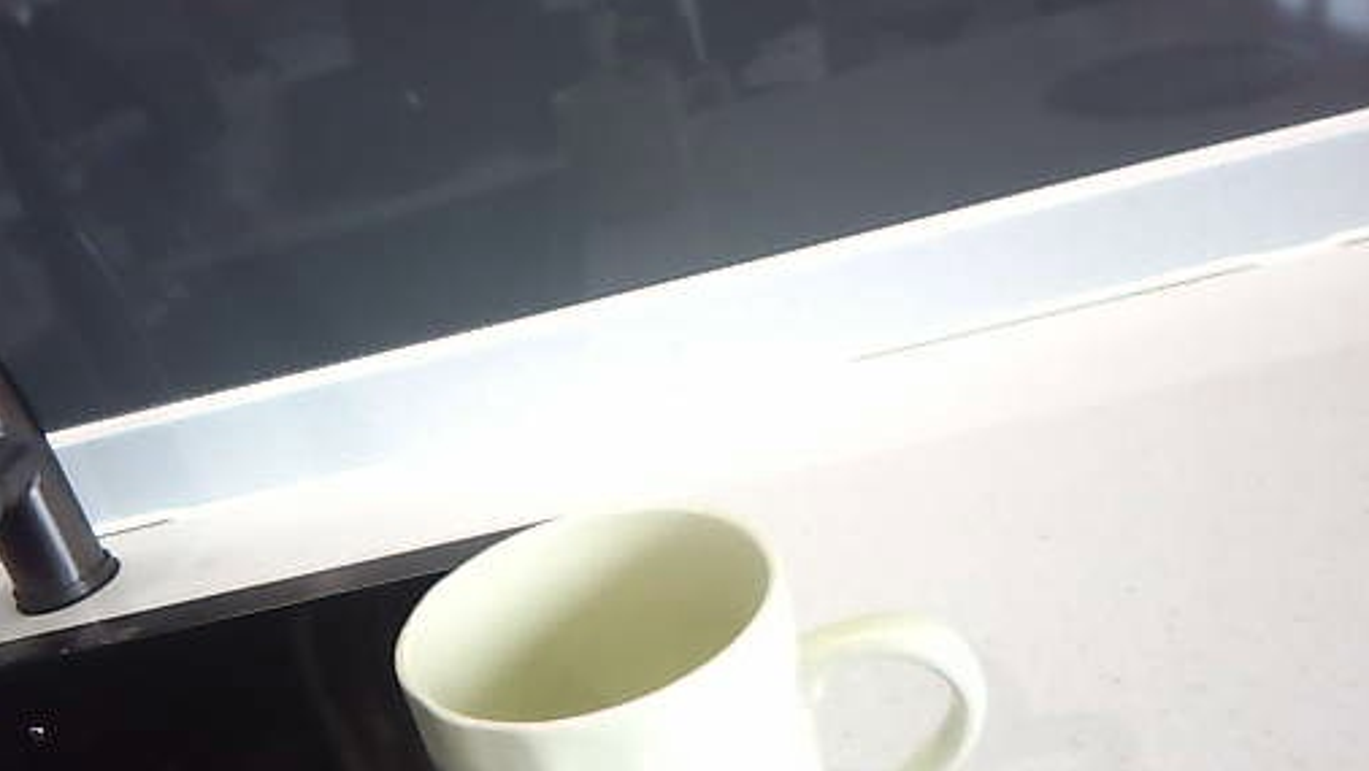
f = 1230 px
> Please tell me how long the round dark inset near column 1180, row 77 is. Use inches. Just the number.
4.7
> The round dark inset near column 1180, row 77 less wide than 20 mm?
no
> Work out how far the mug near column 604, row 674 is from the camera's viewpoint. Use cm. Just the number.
31.5
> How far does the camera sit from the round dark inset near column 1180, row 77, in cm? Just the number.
56.8
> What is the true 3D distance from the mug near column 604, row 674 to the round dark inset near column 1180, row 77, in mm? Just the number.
432
